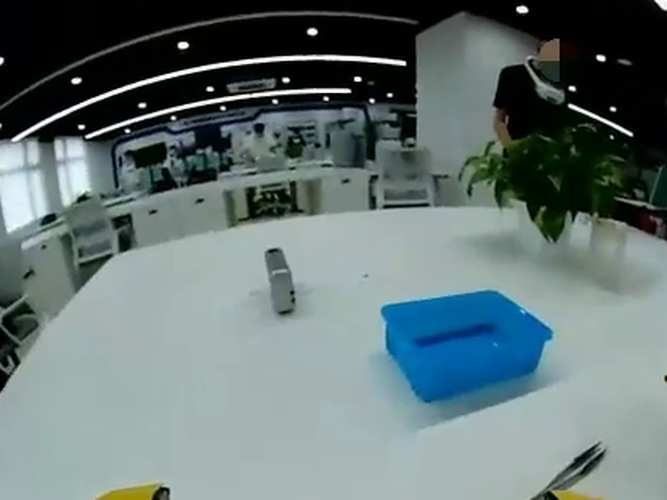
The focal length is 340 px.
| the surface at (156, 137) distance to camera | 514 cm |
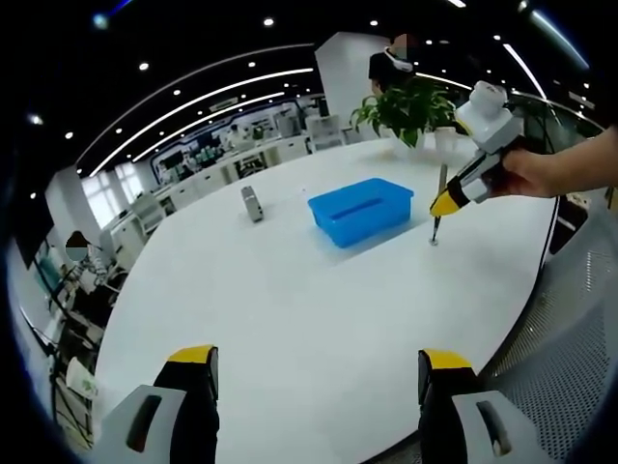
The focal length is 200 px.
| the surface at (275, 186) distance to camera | 71 cm |
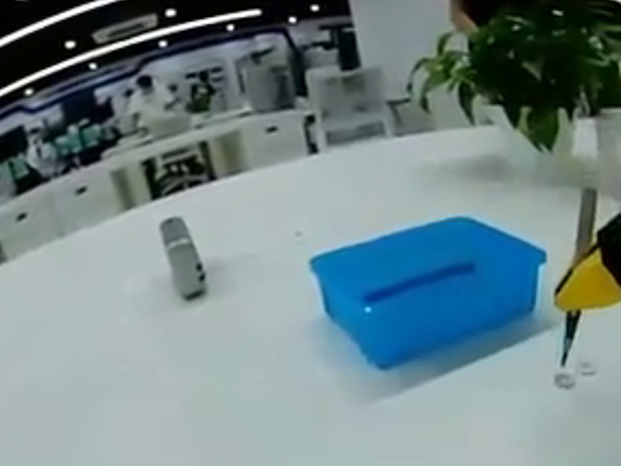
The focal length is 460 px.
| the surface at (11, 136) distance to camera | 467 cm |
